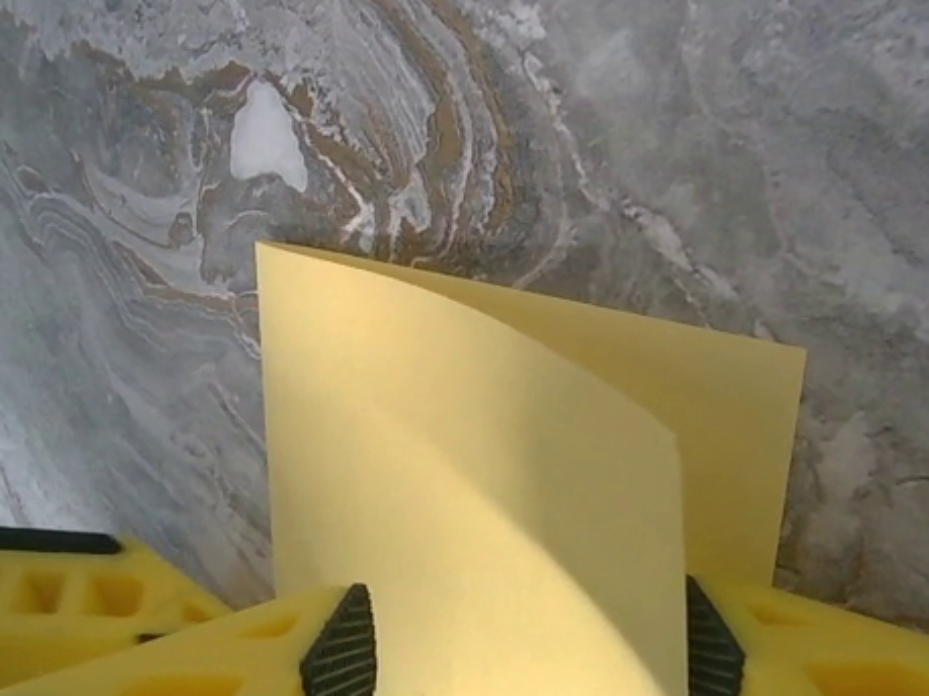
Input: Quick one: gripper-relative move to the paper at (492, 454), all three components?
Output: left 0.004 metres / up 0.007 metres / forward 0.023 metres
